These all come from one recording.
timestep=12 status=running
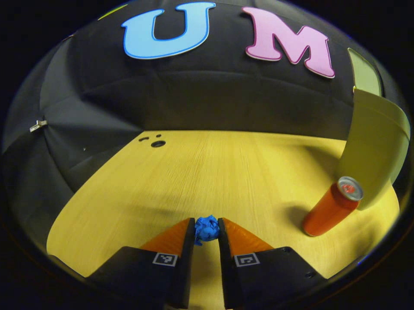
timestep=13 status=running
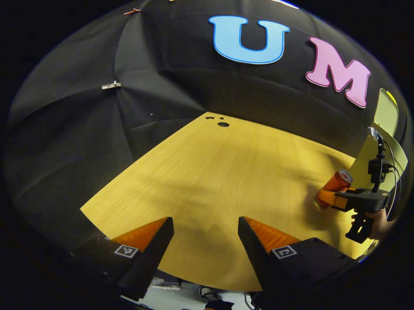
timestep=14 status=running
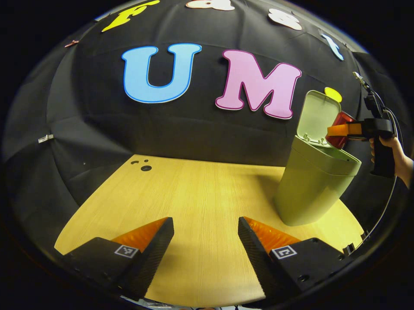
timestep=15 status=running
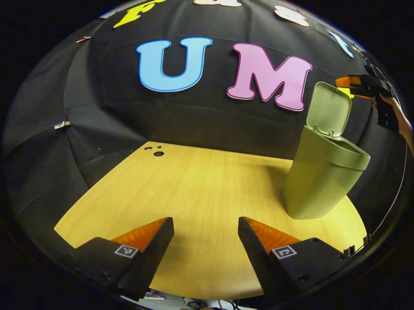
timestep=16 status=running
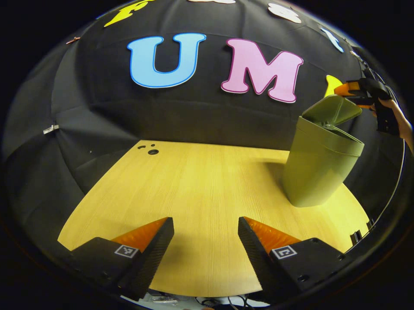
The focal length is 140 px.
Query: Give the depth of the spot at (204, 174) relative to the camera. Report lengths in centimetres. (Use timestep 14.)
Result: Approximately 63 centimeters.
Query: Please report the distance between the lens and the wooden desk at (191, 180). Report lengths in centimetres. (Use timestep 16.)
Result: Approximately 48 centimeters.
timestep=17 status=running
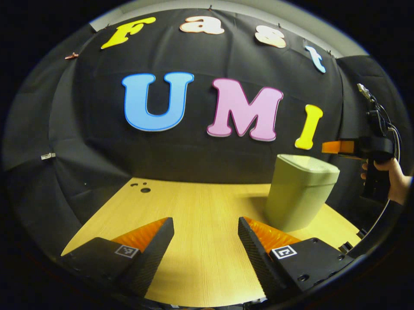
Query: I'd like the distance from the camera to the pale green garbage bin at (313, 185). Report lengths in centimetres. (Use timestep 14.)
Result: Approximately 27 centimeters.
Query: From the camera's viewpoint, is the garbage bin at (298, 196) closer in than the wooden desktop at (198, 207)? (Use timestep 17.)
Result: Yep.
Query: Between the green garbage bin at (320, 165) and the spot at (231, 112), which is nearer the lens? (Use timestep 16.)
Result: The green garbage bin at (320, 165).
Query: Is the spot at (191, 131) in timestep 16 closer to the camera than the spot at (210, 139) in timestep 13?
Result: Nope.
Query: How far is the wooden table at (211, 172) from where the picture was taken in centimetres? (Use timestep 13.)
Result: Approximately 36 centimeters.
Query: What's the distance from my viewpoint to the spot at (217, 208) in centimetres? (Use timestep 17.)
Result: Approximately 55 centimeters.
